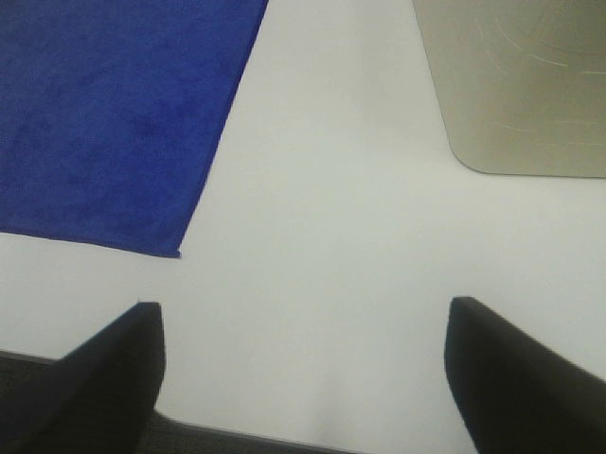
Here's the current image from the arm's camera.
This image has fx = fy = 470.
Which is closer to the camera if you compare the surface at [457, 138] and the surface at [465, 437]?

The surface at [465, 437].

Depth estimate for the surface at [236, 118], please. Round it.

About 0.43 m from the camera.

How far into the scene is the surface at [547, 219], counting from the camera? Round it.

Maybe 0.39 m.

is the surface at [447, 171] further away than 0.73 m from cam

no

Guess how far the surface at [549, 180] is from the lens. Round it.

The camera is 0.41 m from the surface at [549, 180].

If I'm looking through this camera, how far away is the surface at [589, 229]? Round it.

I'd say 0.38 m.

